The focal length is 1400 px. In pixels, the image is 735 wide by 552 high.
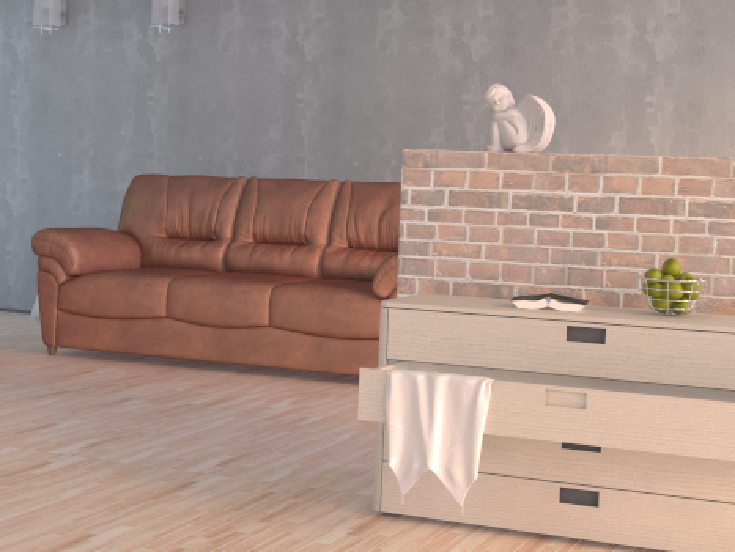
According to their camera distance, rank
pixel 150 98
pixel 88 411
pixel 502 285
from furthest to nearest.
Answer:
pixel 150 98
pixel 88 411
pixel 502 285

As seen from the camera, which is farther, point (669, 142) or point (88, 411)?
point (669, 142)

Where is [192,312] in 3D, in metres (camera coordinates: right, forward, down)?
(-0.86, 6.82, 0.18)

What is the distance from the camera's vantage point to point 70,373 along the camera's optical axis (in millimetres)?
6551

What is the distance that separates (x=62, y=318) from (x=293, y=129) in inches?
82.7

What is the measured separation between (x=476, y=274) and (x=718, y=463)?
1.01 m

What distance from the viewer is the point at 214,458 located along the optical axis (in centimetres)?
472

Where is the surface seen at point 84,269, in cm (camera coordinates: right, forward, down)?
(-146, 713, -3)

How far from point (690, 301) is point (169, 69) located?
219 inches

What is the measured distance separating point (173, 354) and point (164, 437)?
1.87m

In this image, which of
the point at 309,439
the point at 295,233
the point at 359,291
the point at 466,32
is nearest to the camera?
the point at 309,439

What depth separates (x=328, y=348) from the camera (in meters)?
6.59

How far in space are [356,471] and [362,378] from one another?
36.9 inches

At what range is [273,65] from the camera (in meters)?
8.53

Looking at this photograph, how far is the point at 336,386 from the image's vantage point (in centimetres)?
653

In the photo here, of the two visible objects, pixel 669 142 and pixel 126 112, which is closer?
pixel 669 142

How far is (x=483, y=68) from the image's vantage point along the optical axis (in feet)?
26.4

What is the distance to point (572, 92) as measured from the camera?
310 inches

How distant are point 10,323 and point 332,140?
90.8 inches

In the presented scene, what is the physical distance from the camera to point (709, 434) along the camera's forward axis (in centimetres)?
344

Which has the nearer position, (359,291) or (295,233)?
(359,291)

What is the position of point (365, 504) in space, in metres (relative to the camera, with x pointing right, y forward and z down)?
(-0.01, 4.15, 0.67)

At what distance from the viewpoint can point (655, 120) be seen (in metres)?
7.72
